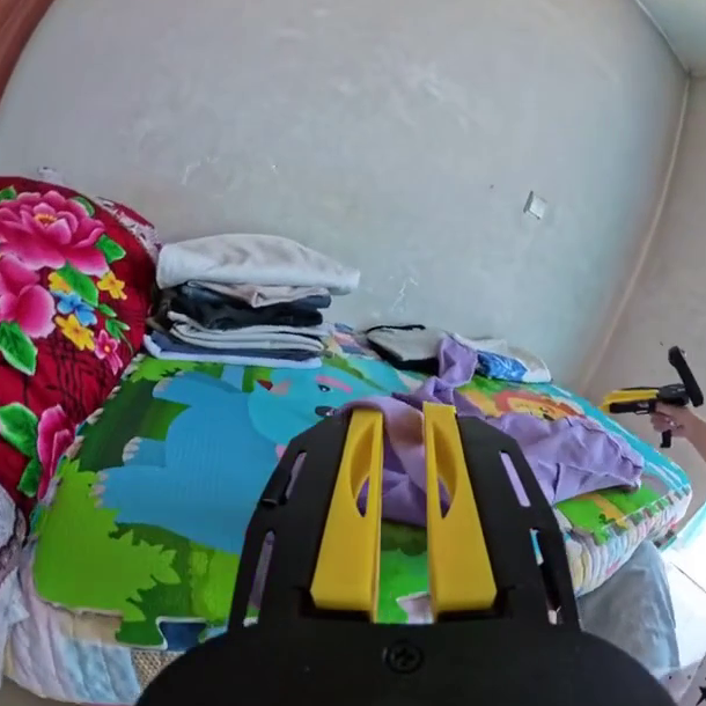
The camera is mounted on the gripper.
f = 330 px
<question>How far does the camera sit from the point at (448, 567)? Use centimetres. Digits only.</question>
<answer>5.8</answer>
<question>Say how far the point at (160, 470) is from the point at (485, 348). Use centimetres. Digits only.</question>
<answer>119.5</answer>
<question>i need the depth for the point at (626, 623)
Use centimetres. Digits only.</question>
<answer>32.0</answer>
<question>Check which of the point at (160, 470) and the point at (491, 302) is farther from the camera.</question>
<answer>point at (491, 302)</answer>
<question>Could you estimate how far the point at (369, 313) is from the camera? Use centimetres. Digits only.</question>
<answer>120.7</answer>
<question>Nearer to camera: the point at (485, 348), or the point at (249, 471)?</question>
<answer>point at (249, 471)</answer>
